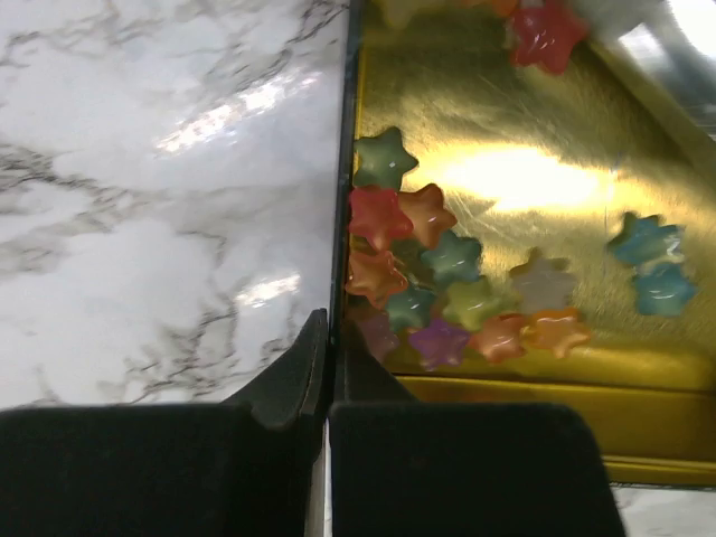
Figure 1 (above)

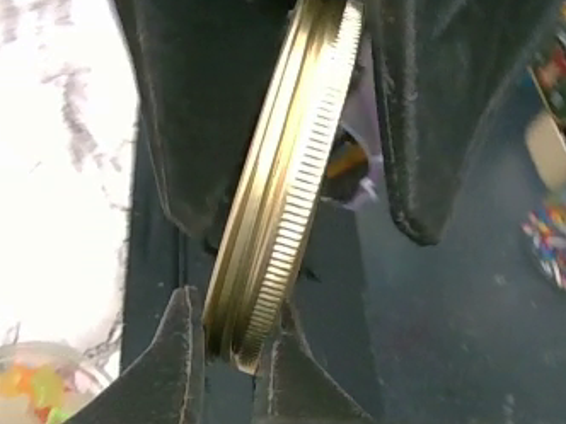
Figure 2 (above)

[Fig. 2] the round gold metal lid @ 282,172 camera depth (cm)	11.3
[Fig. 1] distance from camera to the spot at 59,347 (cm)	17.8
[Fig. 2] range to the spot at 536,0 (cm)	14.0
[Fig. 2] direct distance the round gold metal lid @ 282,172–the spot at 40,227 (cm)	31.6
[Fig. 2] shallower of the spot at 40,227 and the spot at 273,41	spot at 273,41
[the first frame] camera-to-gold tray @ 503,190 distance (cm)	14.5
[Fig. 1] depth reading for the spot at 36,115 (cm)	14.2
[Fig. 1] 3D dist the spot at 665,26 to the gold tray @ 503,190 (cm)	6.1
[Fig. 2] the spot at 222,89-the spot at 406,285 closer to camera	spot at 222,89
